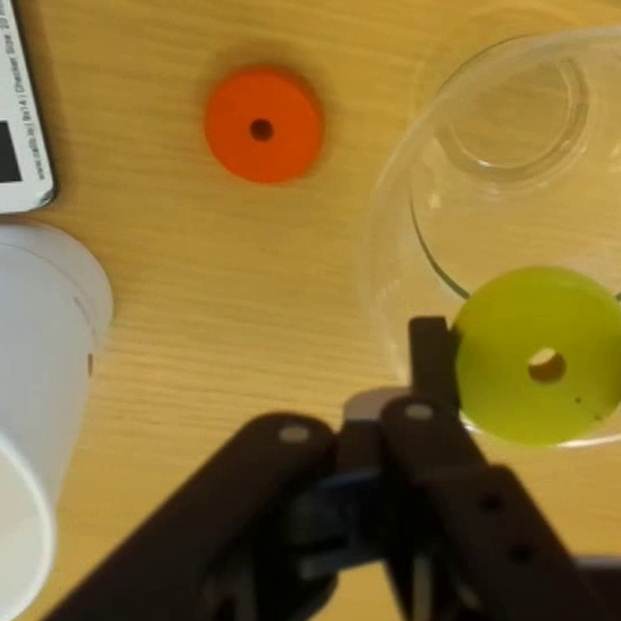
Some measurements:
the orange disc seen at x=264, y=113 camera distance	25.4 cm
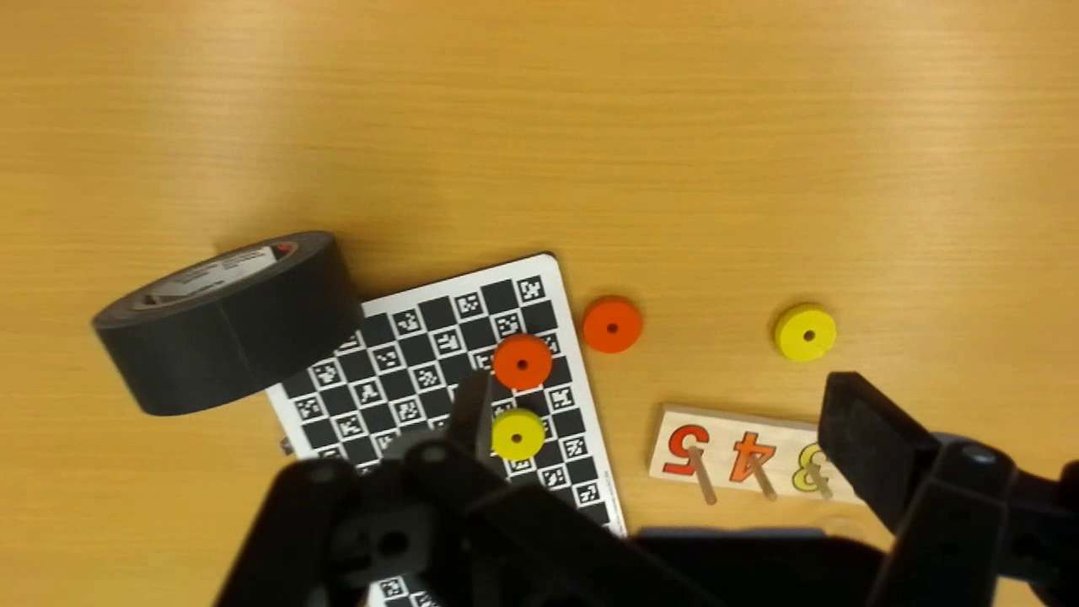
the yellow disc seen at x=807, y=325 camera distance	38.9 cm
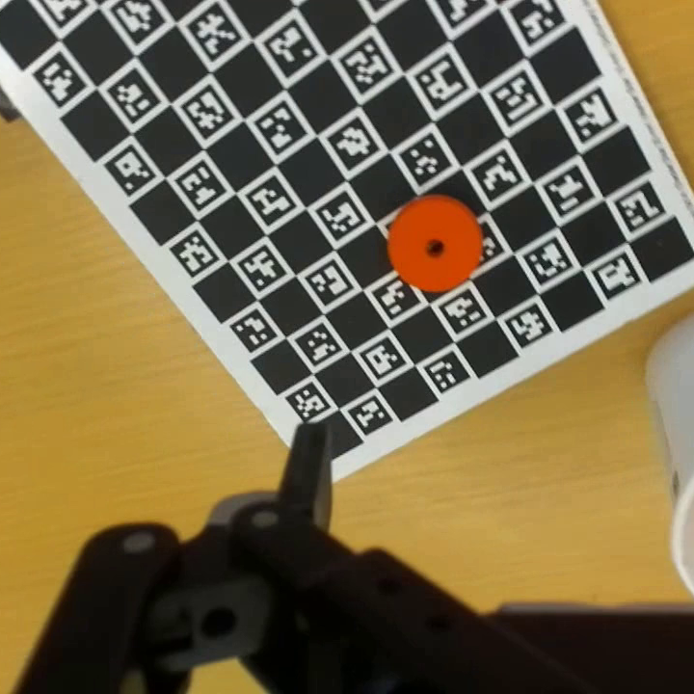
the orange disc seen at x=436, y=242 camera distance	27.9 cm
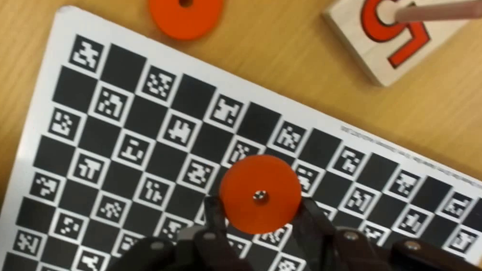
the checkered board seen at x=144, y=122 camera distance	19.5 cm
